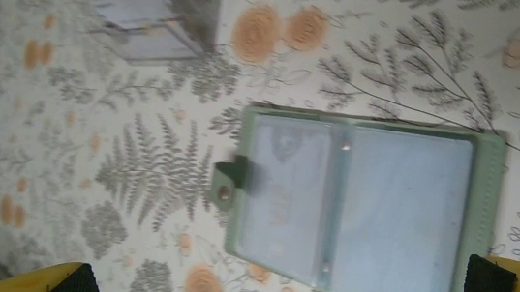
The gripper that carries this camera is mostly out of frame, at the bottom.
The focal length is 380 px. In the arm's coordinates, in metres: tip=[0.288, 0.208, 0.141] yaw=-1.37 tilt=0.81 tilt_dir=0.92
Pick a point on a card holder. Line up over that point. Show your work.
Card holder: at (369, 211)
Going straight down, the gripper lands at: (414, 229)
Offset right in the picture ≈ -0.024 m
Offset up in the picture ≈ 0.009 m
Picture right, in the arm's axes = (cos(yaw), sin(yaw)) = (cos(-1.37), sin(-1.37)) = (0.199, -0.980)
Picture up, in the arm's axes = (-sin(yaw), cos(yaw)) = (0.980, 0.199)
Move = offset right * picture right + offset up * picture up = -0.024 * (0.199, -0.980) + 0.009 * (0.980, 0.199) = (0.004, 0.025) m
Goal = tip + move = (0.288, 0.208) + (0.004, 0.025) = (0.292, 0.233) m
Length of the move = sqrt(0.004^2 + 0.025^2) = 0.025 m
Lined up already (within 0.02 m)? 0.025 >= 0.02, so no
